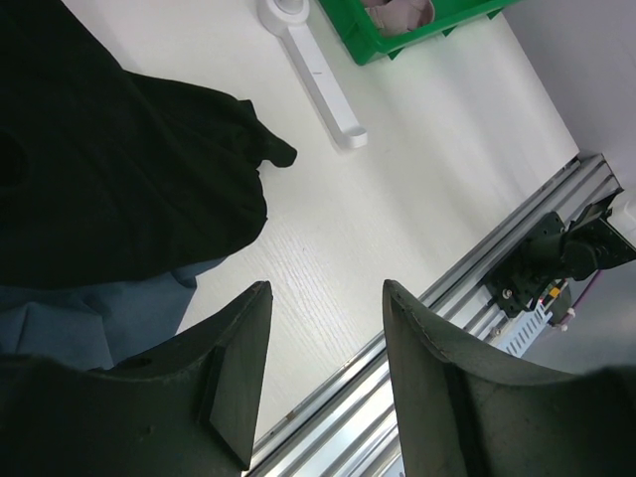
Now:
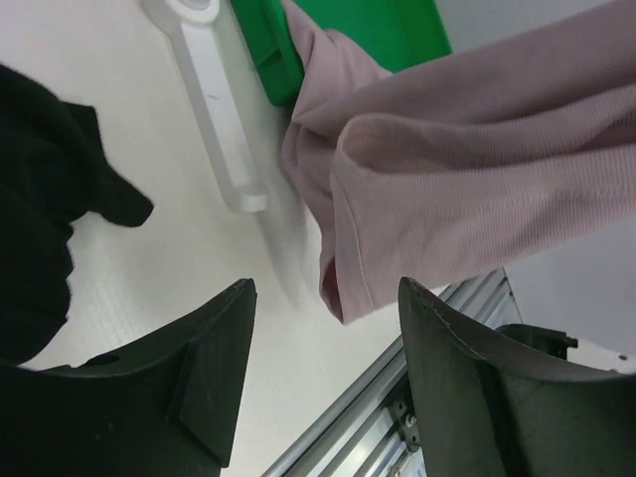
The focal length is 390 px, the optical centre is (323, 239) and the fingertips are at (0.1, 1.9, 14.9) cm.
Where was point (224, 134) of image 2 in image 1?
[329, 97]
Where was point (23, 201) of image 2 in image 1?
[237, 158]
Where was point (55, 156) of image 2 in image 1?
[244, 132]
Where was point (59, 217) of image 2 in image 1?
[251, 165]
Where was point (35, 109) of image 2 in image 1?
[230, 109]
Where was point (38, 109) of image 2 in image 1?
[231, 108]
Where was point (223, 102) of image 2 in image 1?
[324, 75]
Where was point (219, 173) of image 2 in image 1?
[330, 125]
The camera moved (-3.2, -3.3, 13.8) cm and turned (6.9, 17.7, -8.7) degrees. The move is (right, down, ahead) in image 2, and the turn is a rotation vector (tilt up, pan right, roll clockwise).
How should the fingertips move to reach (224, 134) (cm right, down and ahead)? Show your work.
Match in image 1: (329, 97)
Lens distortion: small
Without the rotation = (329, 97) rotated by (-6.9, -17.7, 8.7) degrees = (226, 138)
Parallax in y = 138 − 134 = 4 px, too small to triangulate
Depth by eye ≈ 31.6 cm
Right of the camera = (x − centre x) × depth ÷ focal length = (224 − 323) × 31.6 ÷ 390 = -8.0 cm
Down from the camera = (y − centre y) × depth ÷ focal length = (134 − 239) × 31.6 ÷ 390 = -8.5 cm
From the fingertips = (right, down, depth) − fingertips = (-8.0, -8.5, 31.6) − (0.1, 1.9, 14.9) = (-8.1, -10.4, 16.7) cm
Is that point where the fingertips would close? no
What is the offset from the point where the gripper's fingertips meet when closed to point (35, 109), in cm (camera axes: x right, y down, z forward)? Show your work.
Match in image 1: (230, 109)
Lens distortion: small
Without the rotation = (230, 109) rotated by (-6.9, -17.7, 8.7) degrees = (115, 124)
Parallax in x = 115 − 35 = 80 px
Pixels from centre = 115 − 323 = -208 px
Depth = (focal length × move right − pixels from centre × move ahead) ÷ parallax = (390 × (-3.2) − (-208) × 13.8) ÷ 80 = (-1248 − (-2870.4)) ÷ 80 = 1622.4 ÷ 80 = 20.3 cm
Right of the camera ≈ -15.3 cm
Down from the camera ≈ -6.8 cm
From the fingertips = (right, down, depth) − fingertips = (-15.3, -6.8, 20.3) − (0.1, 1.9, 14.9) = (-15.4, -8.7, 5.4) cm
Is that point where the fingertips would close? no
